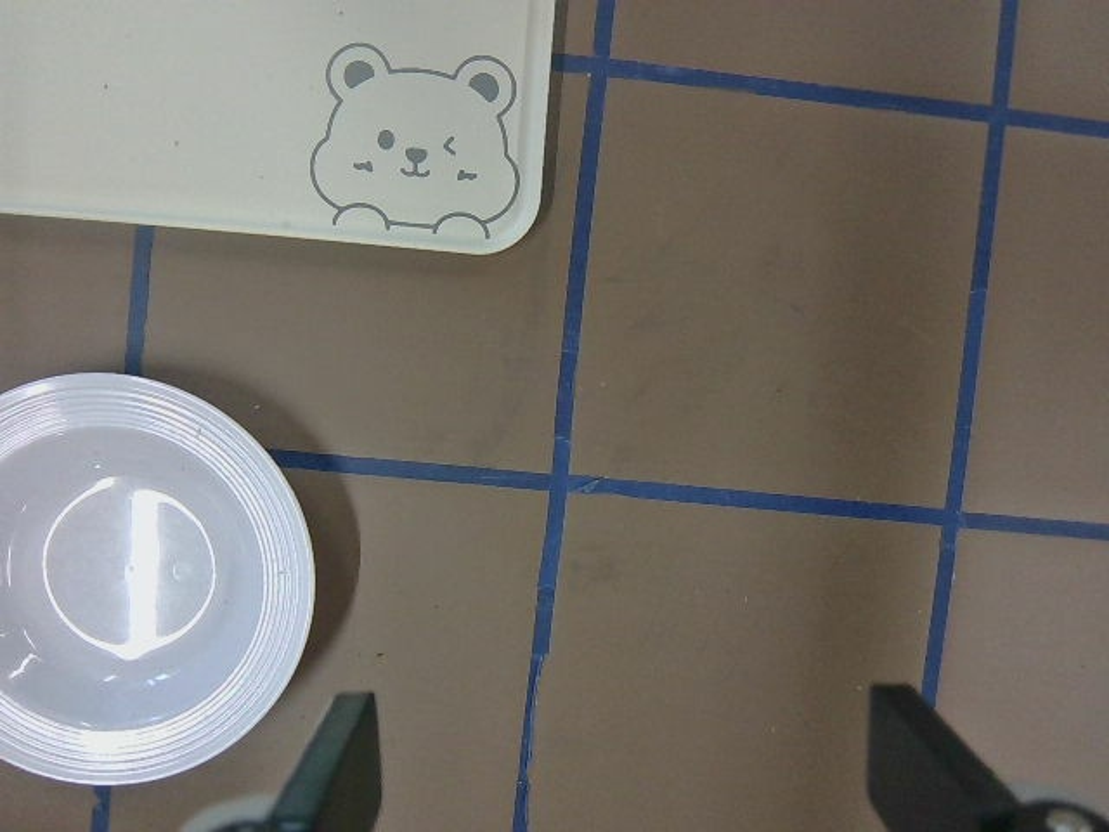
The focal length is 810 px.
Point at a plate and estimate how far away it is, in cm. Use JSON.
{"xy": [160, 579], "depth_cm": 45.8}
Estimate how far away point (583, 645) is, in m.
0.48
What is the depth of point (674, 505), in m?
0.48
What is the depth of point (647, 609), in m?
0.48
